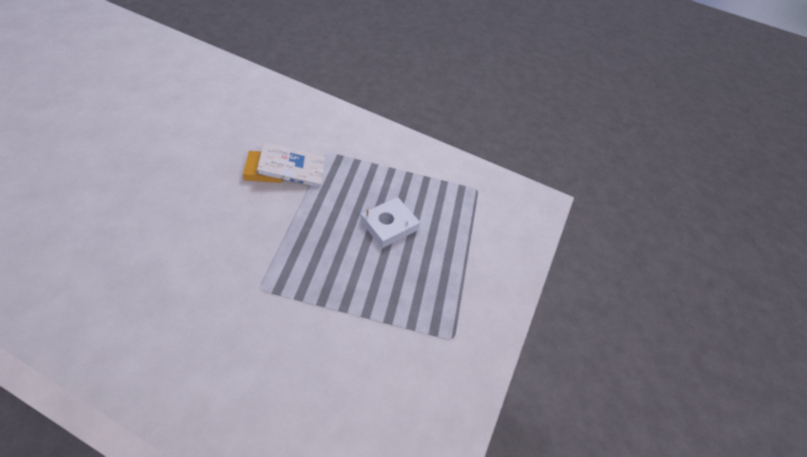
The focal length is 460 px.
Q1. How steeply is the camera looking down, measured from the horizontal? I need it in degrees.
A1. 51°

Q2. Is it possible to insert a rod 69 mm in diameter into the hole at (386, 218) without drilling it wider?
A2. No

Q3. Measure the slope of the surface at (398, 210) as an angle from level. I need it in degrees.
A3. 1°

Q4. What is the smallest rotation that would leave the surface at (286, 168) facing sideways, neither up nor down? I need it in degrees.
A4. 77°

